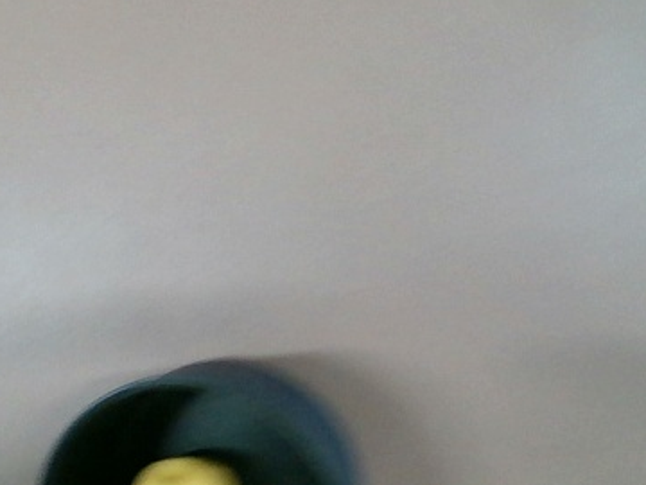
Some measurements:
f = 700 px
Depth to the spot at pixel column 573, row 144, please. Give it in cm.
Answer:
39.0 cm
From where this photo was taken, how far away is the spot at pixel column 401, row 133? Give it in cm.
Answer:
40.5 cm
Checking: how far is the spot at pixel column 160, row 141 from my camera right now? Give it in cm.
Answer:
42.9 cm
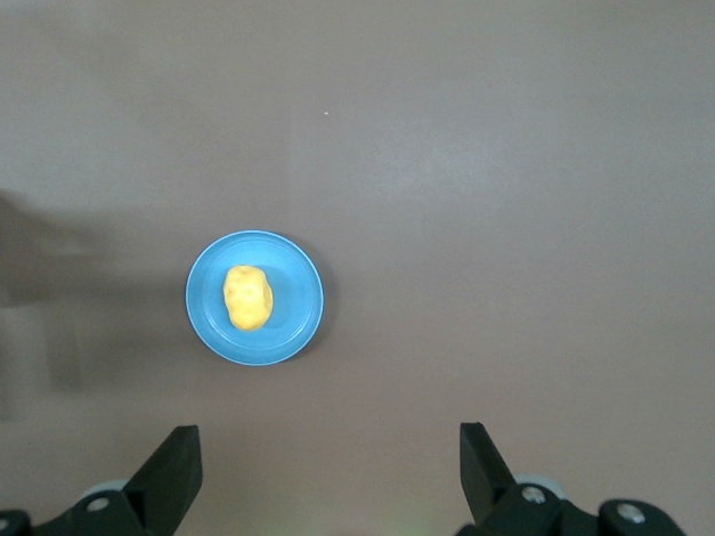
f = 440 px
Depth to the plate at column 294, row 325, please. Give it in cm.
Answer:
65.4 cm
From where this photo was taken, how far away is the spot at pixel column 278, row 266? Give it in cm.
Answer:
64.7 cm
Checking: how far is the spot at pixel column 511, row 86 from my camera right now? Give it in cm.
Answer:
62.0 cm
